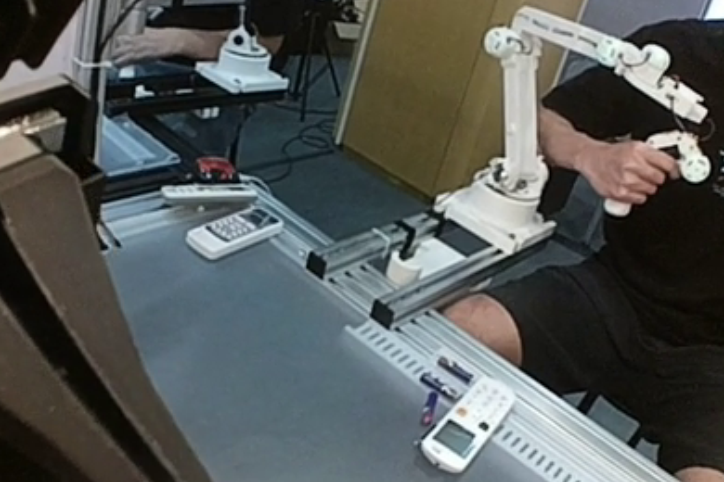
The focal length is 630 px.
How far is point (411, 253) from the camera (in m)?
0.88
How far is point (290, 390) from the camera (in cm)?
59.7
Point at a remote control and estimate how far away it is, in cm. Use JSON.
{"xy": [452, 443], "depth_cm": 56.6}
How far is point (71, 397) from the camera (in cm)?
9.2
